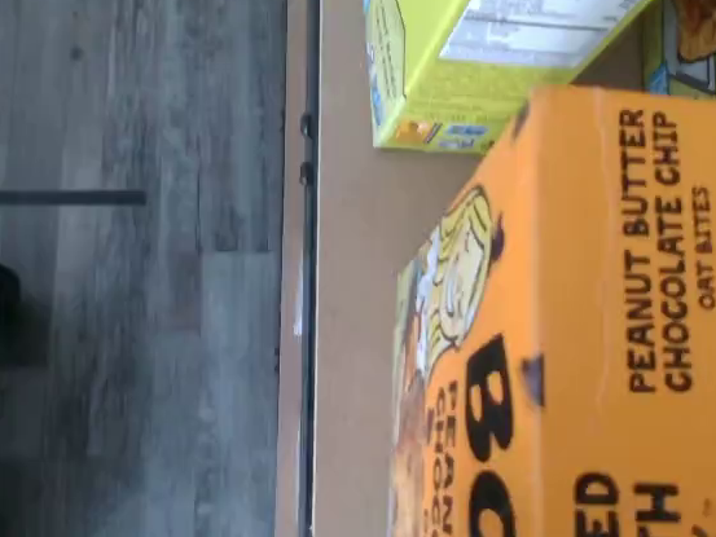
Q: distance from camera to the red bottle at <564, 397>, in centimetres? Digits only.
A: Red bottle not visible
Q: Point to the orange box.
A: <614, 351>
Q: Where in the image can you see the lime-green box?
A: <484, 40>
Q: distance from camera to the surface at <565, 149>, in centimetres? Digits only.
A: 12.7
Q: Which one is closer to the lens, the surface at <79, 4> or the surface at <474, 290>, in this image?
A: surface at <474, 290>
